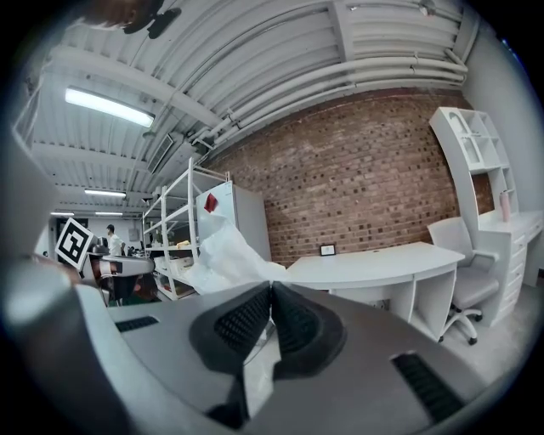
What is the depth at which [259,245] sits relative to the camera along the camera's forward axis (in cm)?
127.7

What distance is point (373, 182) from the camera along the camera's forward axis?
1.06 meters

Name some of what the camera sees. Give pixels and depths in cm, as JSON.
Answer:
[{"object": "paper", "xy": [223, 253], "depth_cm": 12.6}]

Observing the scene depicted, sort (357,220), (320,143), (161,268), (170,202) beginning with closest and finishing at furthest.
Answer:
(357,220)
(320,143)
(161,268)
(170,202)

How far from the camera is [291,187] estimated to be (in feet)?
4.71

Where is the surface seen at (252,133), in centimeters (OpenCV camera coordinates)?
(-31.0, -129.6, 174.0)

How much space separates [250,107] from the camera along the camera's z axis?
4.180 feet

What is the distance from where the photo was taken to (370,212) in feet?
3.53

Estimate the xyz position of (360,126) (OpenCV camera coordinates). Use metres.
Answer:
(0.983, -1.040, 1.091)

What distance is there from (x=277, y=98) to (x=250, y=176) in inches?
44.87

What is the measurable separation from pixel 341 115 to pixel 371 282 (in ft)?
5.66

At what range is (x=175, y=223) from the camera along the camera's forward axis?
183.2 centimetres

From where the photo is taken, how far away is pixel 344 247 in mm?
1174

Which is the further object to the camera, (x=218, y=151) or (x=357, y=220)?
(x=218, y=151)

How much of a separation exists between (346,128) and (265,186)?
118.0cm

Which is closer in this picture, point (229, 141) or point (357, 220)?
point (357, 220)

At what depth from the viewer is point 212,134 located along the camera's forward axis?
5.122ft

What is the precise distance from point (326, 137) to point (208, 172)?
1547 mm
